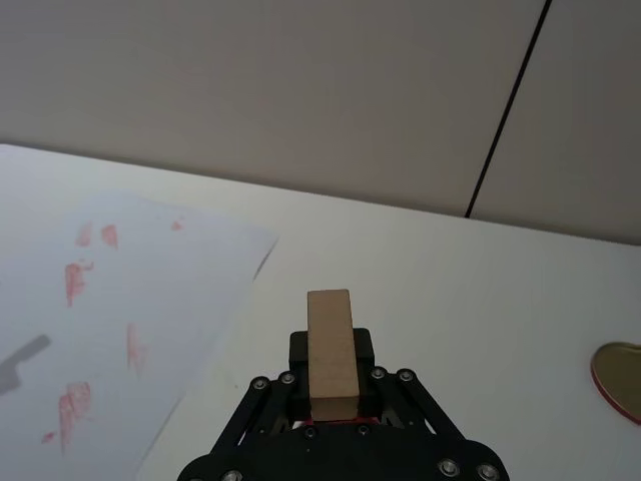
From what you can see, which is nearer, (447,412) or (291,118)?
(447,412)

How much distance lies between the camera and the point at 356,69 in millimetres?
331

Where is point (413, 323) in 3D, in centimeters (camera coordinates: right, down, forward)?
(7.5, 6.5, 31.3)

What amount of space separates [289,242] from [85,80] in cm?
26.3

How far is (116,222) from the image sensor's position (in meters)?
0.376

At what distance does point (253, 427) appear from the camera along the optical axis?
0.129 meters

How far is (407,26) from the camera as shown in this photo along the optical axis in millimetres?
299

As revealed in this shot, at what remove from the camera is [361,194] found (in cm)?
42.2

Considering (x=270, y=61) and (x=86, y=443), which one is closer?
(x=86, y=443)

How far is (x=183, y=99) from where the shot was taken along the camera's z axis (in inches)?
15.14

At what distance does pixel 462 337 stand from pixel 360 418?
0.595 feet

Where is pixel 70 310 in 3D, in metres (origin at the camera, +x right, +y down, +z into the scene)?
(-0.195, 0.054, 0.306)

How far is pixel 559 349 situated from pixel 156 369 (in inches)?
11.74

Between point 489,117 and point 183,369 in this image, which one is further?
point 489,117

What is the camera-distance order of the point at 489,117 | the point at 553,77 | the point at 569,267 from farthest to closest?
the point at 569,267 > the point at 489,117 > the point at 553,77

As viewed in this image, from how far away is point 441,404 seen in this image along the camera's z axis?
0.265m

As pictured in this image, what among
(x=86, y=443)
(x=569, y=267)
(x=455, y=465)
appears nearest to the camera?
(x=455, y=465)

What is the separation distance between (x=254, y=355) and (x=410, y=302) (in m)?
0.133

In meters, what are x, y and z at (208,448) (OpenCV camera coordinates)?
(-0.068, 0.128, 0.241)

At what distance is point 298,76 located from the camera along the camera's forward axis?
34.6cm

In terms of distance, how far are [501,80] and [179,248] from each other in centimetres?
30.6

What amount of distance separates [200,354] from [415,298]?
176mm

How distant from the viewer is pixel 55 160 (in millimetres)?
441
